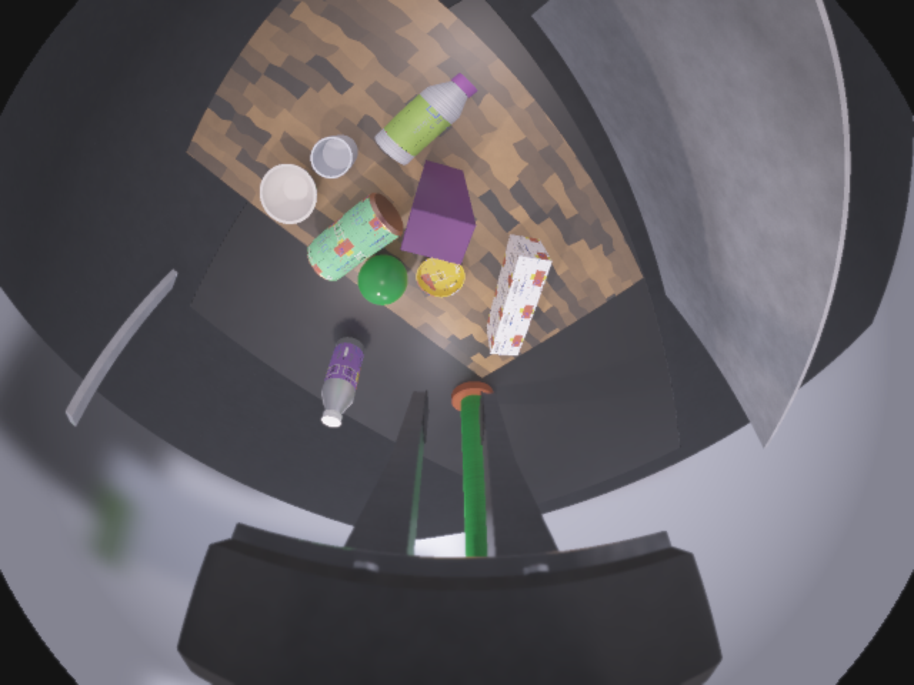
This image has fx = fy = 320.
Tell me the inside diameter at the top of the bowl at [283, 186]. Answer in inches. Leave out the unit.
3.0
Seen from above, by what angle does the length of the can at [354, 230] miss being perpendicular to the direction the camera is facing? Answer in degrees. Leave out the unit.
32
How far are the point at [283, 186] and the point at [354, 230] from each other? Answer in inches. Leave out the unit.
5.4
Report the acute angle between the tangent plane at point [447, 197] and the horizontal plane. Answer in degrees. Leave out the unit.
90
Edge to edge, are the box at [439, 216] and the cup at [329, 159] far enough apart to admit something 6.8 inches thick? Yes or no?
no
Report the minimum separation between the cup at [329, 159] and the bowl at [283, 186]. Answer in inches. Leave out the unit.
0.4
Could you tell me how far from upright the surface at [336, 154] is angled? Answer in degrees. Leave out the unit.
90
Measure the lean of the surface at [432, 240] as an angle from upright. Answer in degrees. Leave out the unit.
90
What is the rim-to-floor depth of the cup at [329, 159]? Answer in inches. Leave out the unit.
1.3
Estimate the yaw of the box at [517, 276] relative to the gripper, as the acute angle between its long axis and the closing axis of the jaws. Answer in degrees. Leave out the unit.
83
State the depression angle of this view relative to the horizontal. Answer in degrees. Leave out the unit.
46
